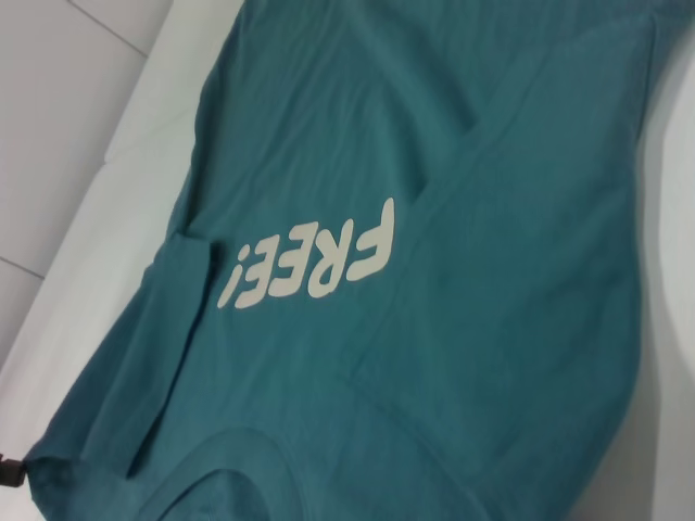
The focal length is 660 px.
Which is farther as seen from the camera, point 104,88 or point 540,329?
point 104,88

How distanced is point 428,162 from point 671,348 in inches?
6.82

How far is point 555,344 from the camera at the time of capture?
0.825ft

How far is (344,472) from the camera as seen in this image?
0.989 ft

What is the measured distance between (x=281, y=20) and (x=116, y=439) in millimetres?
421

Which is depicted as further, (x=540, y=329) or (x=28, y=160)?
(x=28, y=160)

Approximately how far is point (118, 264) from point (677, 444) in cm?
61.7

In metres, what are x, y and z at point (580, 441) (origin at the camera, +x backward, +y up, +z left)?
(-0.228, -0.061, -0.078)

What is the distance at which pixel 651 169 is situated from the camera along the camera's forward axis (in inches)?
10.51

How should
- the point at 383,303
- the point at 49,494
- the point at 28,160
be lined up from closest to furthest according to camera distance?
1. the point at 383,303
2. the point at 49,494
3. the point at 28,160

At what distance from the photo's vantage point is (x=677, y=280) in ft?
0.781

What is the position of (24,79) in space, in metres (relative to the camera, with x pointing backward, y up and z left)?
(-0.948, 0.263, 0.470)

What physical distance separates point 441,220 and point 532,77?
0.274 feet

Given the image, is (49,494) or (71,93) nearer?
(49,494)

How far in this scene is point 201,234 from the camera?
55.7 centimetres

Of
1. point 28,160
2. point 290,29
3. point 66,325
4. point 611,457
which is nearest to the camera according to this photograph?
point 611,457

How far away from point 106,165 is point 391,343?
75.4 cm

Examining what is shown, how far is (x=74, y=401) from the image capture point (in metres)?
0.546

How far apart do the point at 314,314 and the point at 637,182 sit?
188 mm

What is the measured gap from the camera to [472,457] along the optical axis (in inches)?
9.95

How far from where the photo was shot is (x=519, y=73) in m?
0.338

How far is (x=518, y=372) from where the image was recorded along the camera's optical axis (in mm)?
256

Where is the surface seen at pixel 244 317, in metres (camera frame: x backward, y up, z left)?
(-0.441, -0.036, 0.073)
